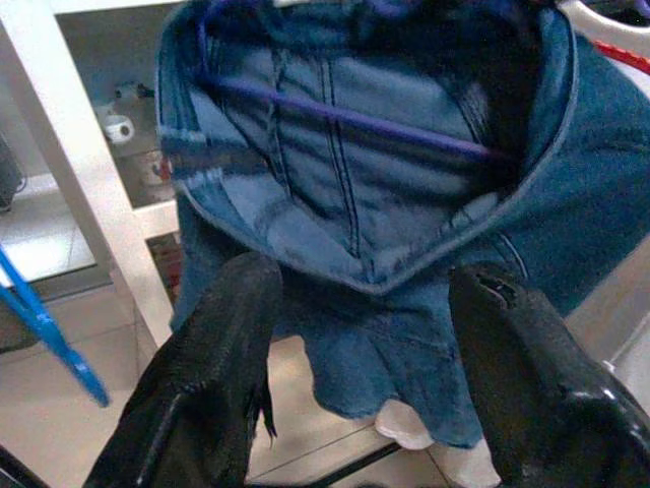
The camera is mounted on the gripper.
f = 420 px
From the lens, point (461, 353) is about 9.1 centimeters away.
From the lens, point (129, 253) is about 74.1 centimeters away.
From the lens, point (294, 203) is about 30.2 centimeters away.
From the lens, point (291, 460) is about 84.5 centimeters away.
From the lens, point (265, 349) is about 8.6 centimeters away.
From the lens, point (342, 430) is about 87.0 centimeters away.
